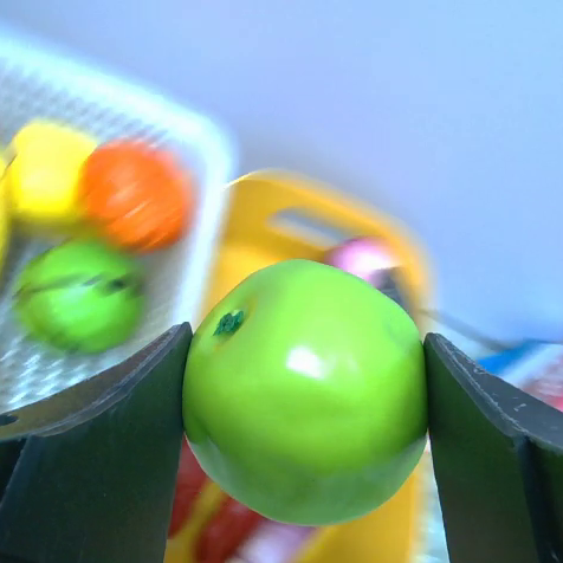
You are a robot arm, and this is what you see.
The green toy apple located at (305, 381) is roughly 6 centimeters across.
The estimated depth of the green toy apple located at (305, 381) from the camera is 11 centimeters.
